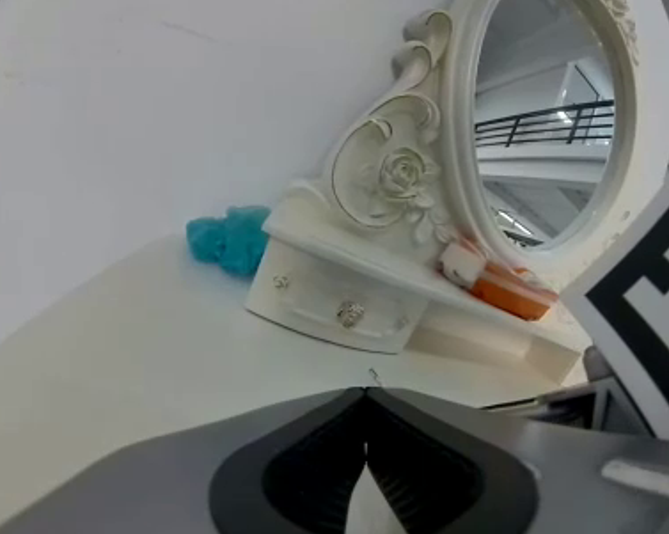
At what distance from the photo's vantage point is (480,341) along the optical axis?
0.44m

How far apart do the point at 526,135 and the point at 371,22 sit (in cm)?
445.1

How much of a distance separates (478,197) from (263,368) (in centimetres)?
34.3

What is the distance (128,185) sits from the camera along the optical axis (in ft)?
0.97

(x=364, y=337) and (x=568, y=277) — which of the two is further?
(x=568, y=277)

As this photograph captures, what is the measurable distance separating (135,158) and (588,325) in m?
0.42

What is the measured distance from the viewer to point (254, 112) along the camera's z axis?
0.942 feet

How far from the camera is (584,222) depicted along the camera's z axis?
422 mm

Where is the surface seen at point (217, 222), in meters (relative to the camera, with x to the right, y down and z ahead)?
(-0.138, -0.052, 0.305)

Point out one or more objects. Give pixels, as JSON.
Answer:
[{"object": "white ornate mirror stand", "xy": [419, 176]}]

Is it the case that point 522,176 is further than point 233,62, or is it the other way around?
point 522,176

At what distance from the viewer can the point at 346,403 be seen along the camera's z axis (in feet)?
0.31

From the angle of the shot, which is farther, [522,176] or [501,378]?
[522,176]

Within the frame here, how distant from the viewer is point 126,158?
285 millimetres

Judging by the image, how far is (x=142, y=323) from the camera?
168 millimetres

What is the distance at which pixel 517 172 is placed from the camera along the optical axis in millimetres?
3139

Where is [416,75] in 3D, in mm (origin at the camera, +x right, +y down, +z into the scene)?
(97, -242, 283)

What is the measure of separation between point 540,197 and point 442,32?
4.38 metres
